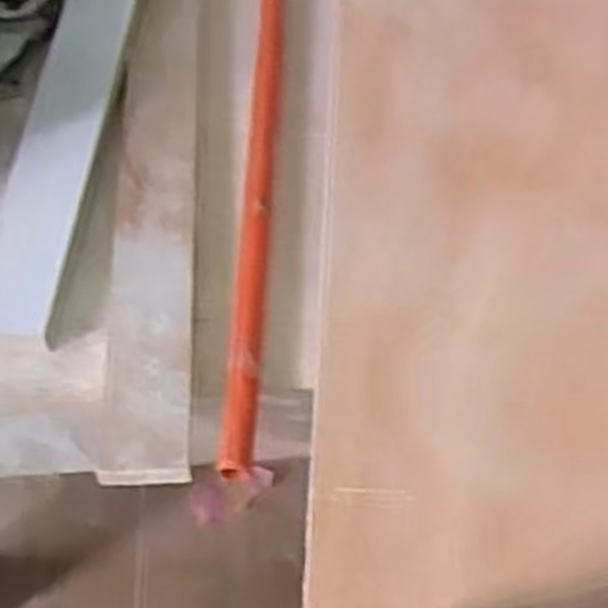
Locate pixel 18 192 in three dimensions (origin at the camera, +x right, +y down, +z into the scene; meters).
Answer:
(-0.194, -0.075, 0.669)

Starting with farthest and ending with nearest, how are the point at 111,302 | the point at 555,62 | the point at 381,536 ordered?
1. the point at 555,62
2. the point at 111,302
3. the point at 381,536

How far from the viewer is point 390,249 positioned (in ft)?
2.10

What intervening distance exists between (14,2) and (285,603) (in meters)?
0.70

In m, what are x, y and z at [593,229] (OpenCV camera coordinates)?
(0.188, -0.048, 0.655)

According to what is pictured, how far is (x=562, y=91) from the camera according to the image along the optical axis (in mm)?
689

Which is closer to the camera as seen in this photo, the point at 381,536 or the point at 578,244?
the point at 381,536

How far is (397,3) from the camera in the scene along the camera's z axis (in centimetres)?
70.4

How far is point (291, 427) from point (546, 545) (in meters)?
0.18

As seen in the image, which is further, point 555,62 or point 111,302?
point 555,62

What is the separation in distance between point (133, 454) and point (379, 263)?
0.643 ft

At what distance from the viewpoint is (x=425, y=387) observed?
0.60 metres

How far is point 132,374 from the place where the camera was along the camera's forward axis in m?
0.60

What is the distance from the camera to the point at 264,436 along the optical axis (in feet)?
2.19

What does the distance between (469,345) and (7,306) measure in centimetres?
28.9

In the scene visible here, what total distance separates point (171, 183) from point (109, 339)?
0.403 ft

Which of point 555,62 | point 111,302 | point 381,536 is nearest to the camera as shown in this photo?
point 381,536

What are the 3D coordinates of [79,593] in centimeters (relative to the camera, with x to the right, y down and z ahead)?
(-24.8, 31.9, 108.2)

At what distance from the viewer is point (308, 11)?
2.687 feet

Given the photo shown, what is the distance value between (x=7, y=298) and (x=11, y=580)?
1.929 ft

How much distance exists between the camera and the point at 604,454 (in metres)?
0.59

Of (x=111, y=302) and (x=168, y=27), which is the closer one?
(x=111, y=302)

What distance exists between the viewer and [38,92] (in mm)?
722
